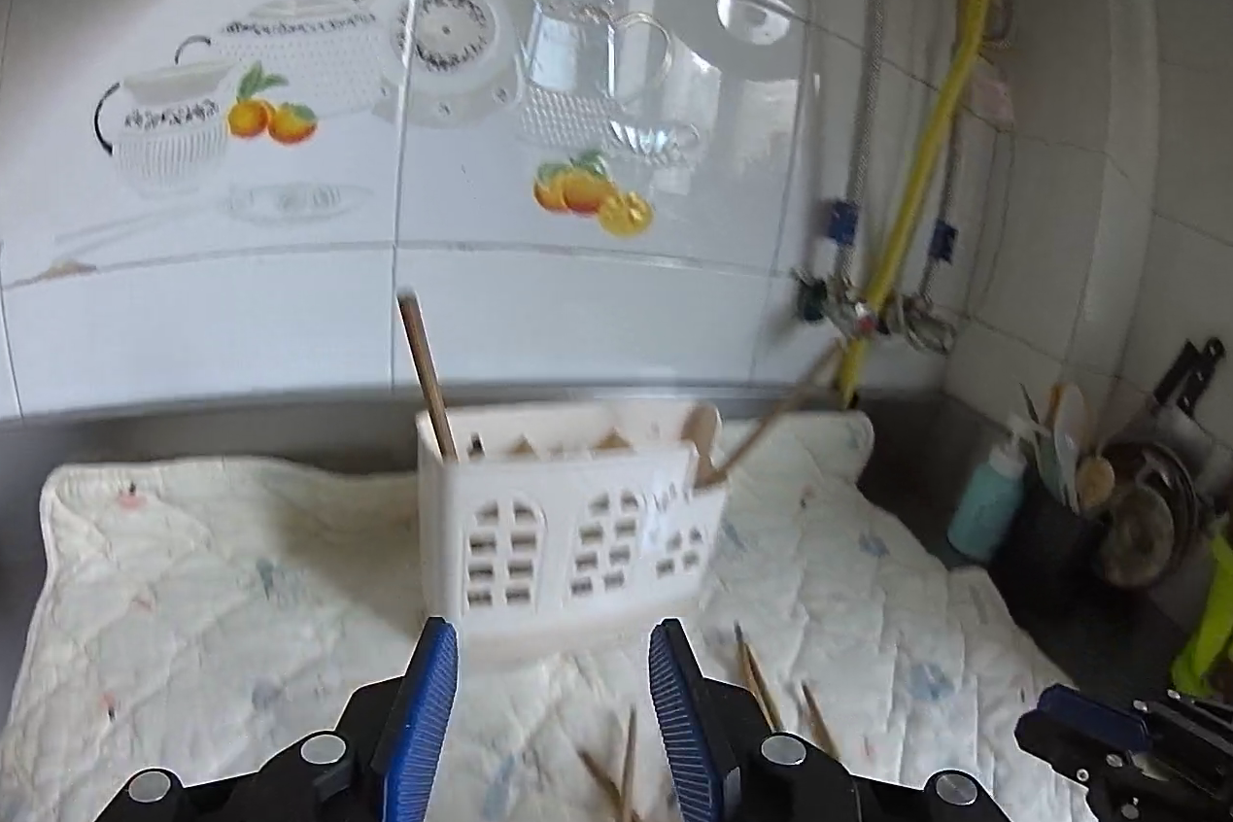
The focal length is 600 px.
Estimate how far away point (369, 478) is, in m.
0.425
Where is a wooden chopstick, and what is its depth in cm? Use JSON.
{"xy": [436, 414], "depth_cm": 26.2}
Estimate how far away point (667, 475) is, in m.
0.336
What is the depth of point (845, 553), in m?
0.507
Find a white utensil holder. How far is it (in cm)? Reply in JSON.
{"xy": [571, 541], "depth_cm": 33.2}
